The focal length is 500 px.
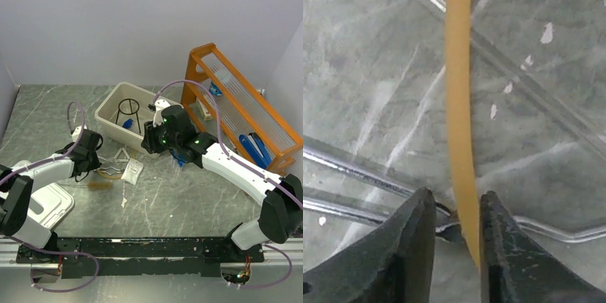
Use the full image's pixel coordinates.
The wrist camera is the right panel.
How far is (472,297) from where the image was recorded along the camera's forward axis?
0.179 metres

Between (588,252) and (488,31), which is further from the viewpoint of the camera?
(588,252)

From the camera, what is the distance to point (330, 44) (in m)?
0.153

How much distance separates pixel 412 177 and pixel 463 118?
27mm

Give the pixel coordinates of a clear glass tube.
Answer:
(542, 105)

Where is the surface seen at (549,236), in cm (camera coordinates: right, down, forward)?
(3.4, 3.0, 17.5)

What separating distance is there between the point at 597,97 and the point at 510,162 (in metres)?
0.037

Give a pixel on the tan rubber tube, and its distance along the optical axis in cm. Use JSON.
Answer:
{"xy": [459, 36], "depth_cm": 15.3}

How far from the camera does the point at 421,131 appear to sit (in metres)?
0.163

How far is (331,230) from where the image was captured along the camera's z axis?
0.167 m

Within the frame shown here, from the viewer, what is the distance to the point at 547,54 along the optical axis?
0.528ft

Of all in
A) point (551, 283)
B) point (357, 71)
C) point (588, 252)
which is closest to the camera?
point (551, 283)

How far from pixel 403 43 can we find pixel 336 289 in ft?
0.315

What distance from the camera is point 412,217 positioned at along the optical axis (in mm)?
117

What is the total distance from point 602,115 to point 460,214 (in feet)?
0.195

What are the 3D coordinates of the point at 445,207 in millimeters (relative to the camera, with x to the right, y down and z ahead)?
(-3, 19, 170)

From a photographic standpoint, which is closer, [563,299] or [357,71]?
[563,299]

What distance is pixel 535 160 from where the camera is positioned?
0.555 ft

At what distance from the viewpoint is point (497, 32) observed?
0.158 meters
